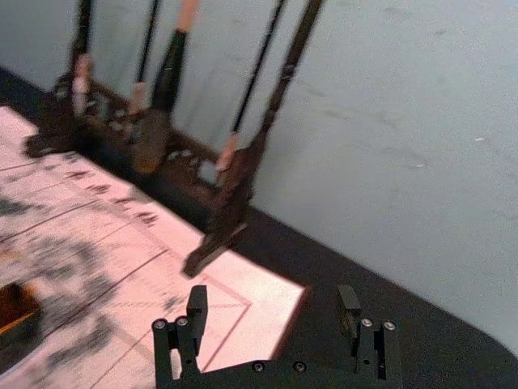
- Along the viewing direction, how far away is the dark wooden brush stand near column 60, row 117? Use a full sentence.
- The camera sees the dark wooden brush stand near column 60, row 117 at a depth of 38.3 cm.
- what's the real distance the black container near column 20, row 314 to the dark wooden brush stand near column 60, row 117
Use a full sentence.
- The Euclidean distance from the black container near column 20, row 314 to the dark wooden brush stand near column 60, row 117 measures 26.5 cm.
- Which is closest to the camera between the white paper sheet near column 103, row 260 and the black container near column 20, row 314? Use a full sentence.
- When the white paper sheet near column 103, row 260 and the black container near column 20, row 314 are compared by distance to the camera, the closer is the black container.
